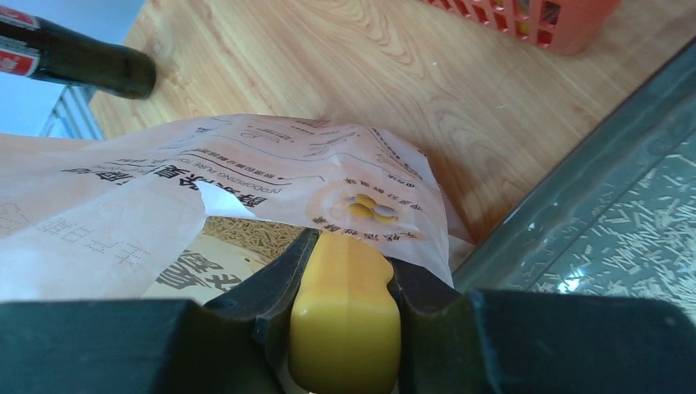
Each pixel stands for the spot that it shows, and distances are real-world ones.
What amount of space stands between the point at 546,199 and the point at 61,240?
0.21 m

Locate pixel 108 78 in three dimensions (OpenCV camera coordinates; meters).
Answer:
(-0.282, -0.140, 0.417)

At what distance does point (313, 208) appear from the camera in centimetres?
13.4

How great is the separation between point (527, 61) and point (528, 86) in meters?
0.02

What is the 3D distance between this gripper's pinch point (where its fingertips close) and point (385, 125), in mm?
186

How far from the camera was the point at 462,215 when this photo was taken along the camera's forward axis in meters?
0.28

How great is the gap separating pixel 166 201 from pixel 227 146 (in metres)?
0.06

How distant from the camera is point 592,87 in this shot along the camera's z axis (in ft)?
0.79

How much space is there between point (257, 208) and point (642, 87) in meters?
0.20

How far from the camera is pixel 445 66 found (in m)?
0.29

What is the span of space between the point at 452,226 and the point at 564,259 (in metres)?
0.08

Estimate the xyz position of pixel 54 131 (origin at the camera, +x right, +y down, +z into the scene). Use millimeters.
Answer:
(-487, -106, 585)

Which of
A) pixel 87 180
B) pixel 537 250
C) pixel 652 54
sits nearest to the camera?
pixel 87 180

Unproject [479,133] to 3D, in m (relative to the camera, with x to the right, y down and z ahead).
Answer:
(0.106, -0.048, 0.275)

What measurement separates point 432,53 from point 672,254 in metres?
0.21

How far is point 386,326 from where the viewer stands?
73mm

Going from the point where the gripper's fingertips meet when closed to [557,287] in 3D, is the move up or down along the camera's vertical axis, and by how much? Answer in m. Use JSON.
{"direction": "down", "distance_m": 0.048}

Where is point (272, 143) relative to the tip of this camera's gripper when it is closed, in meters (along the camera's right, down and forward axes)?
(-0.036, -0.048, 0.055)

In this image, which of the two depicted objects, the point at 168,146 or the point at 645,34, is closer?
the point at 168,146

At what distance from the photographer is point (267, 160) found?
18.1 centimetres

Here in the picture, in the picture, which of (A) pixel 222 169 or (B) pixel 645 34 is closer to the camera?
(A) pixel 222 169

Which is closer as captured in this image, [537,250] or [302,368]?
[302,368]

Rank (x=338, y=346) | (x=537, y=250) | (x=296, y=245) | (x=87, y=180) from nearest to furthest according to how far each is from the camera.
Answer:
(x=338, y=346), (x=296, y=245), (x=87, y=180), (x=537, y=250)

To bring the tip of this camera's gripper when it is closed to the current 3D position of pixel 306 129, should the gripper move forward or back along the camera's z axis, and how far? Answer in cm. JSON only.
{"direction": "forward", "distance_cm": 8.9}

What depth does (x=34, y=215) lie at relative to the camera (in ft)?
0.41

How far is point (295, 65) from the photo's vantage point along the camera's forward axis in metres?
0.36

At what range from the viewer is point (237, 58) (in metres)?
0.39
